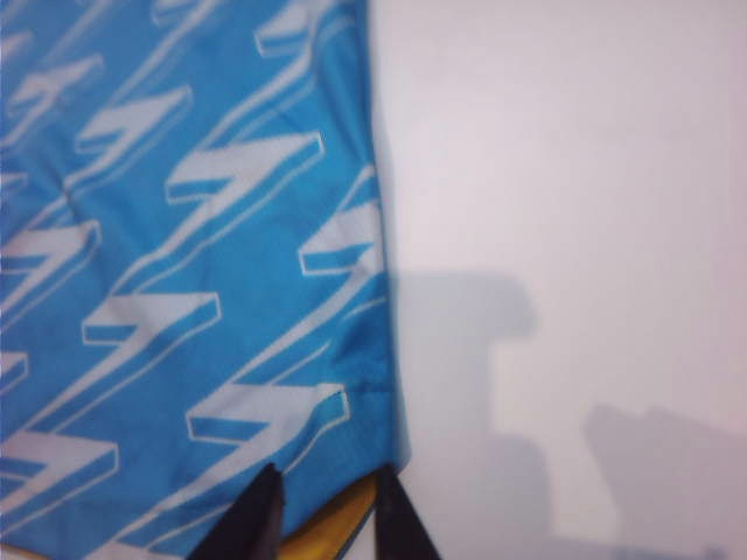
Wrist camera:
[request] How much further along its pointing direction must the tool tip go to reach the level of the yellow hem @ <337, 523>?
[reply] about 64 mm
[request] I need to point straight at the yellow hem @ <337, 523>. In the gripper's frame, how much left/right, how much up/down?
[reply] 9 mm left, 107 mm down
